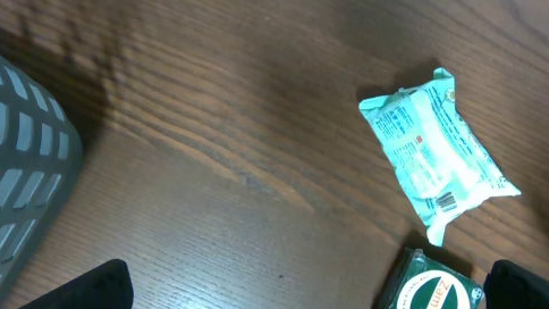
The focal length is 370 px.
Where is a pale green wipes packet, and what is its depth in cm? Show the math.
Location: (450, 177)
Endpoints: (407, 88), (470, 208)
Size in the image = √((470 - 407)² + (208 - 88)²) = 136 px
True size ≈ 10.0 cm
Distance = focal length × true size / size in the image = 370 × 10.0 / 136 = 27.2 cm
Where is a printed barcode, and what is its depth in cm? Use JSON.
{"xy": [445, 201], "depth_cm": 27.3}
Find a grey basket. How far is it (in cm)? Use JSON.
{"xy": [9, 135], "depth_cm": 17.4}
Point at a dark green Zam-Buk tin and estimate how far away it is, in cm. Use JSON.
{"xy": [424, 308], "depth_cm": 26.7}
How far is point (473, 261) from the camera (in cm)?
30.1
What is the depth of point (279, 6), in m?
0.316
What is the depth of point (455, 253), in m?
0.301
